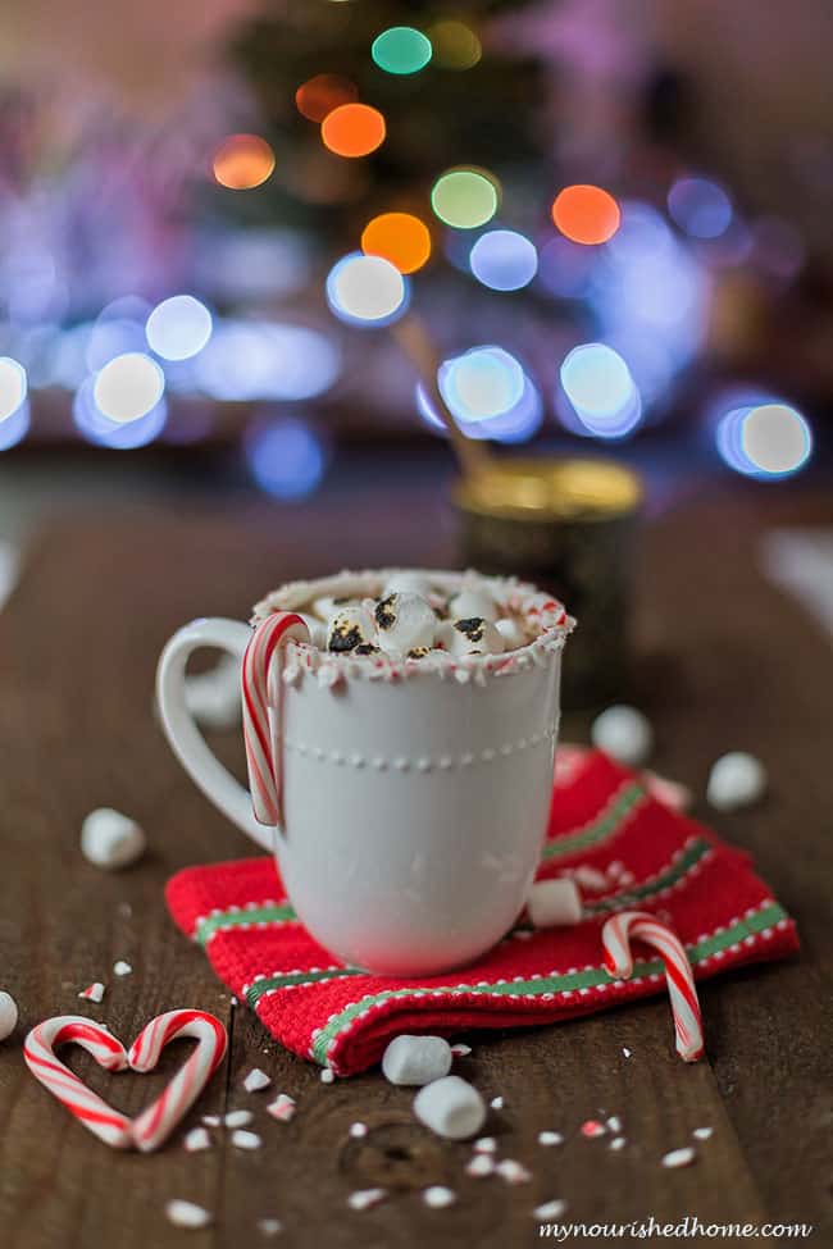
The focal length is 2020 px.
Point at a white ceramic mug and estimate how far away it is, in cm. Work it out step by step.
Position in the image: (392, 782)
Edges: (231, 620), (519, 912)
Size in pixels = √((519 − 231)² + (912 − 620)²) = 410 px
Actual size ≈ 12.1 cm
Distance = focal length × actual size / size in pixels = 2020 × 12.1 / 410 = 59.6 cm
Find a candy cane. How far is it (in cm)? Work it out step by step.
Position in the image: (260, 709)
Edges: (258, 821), (276, 611)
Size in pixels = √((276 − 258)² + (821 − 611)²) = 211 px
Actual size ≈ 6.2 cm
Distance = focal length × actual size / size in pixels = 2020 × 6.2 / 211 = 59.4 cm
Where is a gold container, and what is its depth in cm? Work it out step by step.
Position in the image: (563, 552)
Edges: (519, 460), (622, 691)
Size in pixels = √((622 − 519)² + (691 − 460)²) = 253 px
Actual size ≈ 10.8 cm
Distance = focal length × actual size / size in pixels = 2020 × 10.8 / 253 = 86.2 cm
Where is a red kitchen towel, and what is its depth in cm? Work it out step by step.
Position in the image: (526, 957)
Edges: (223, 978), (756, 880)
Size in pixels = √((756 − 223)² + (978 − 880)²) = 542 px
Actual size ≈ 17.2 cm
Distance = focal length × actual size / size in pixels = 2020 × 17.2 / 542 = 64.1 cm
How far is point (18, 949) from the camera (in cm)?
64.7
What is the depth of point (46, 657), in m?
0.917
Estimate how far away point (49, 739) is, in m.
0.817
